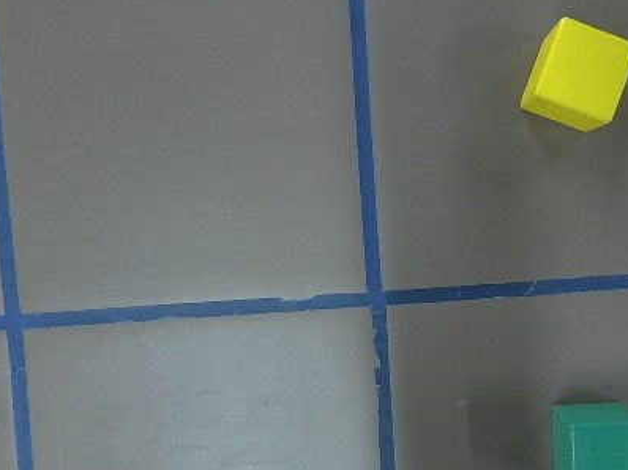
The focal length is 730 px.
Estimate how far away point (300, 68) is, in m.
0.48
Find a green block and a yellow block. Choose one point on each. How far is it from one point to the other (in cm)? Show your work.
Green block: pixel (600, 439), depth ~ 44.5 cm
Yellow block: pixel (579, 76), depth ~ 43.6 cm
Offset across the image ~ 21.9 cm
Depth offset = 44.5 - 43.6 = 0.9 cm
Total distance = sqrt(offset across the image**2 + depth offset**2) = sqrt(21.9**2 + 0.9**2) = 21.9 cm
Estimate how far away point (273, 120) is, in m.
0.48
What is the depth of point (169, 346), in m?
0.49
